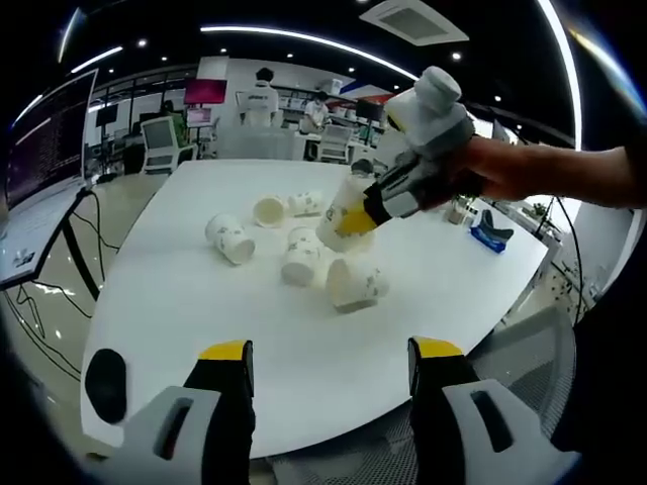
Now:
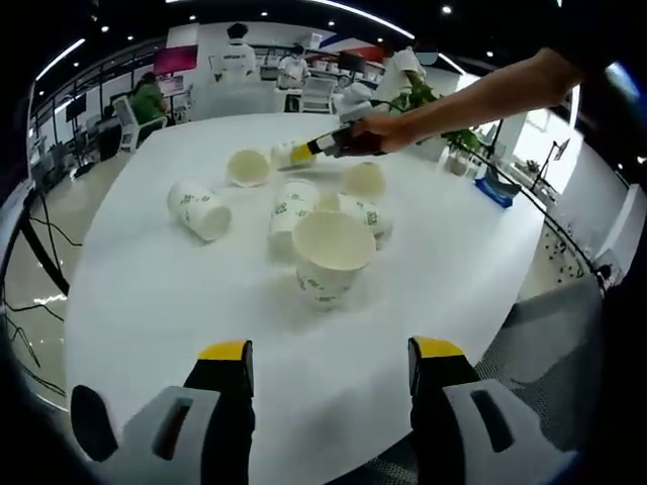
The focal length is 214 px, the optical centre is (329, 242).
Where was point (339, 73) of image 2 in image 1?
[357, 120]
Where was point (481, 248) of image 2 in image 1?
[465, 287]
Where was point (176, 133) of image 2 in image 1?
[206, 168]
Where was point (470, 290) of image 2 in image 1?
[447, 321]
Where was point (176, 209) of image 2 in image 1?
[213, 236]
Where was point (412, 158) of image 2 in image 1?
hidden
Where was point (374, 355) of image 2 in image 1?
[354, 359]
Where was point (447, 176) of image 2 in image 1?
[444, 225]
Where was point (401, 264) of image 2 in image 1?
[386, 296]
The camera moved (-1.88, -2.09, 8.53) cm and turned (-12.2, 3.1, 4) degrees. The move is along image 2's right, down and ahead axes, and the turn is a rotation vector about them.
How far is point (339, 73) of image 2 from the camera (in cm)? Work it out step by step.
Same point in image 1: (357, 120)
Lens distortion: too large to triangulate
Depth by eye: about 373.5 cm
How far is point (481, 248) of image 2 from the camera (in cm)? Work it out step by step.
Same point in image 1: (465, 287)
Lens distortion: too large to triangulate
Depth by eye: about 37.4 cm
